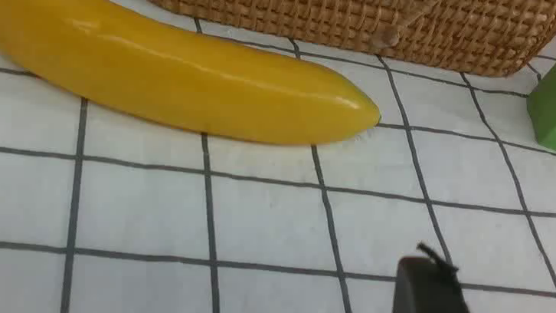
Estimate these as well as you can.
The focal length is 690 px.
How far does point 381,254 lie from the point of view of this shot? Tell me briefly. From the lens, point 381,254 is about 26.1 cm away.
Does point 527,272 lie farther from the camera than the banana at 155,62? yes
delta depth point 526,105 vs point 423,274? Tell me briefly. The depth gap between point 423,274 and the farther point 526,105 is 25.4 cm.
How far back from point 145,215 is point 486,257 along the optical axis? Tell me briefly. With point 145,215 set to zero depth, point 486,257 sits at 4.5 cm.
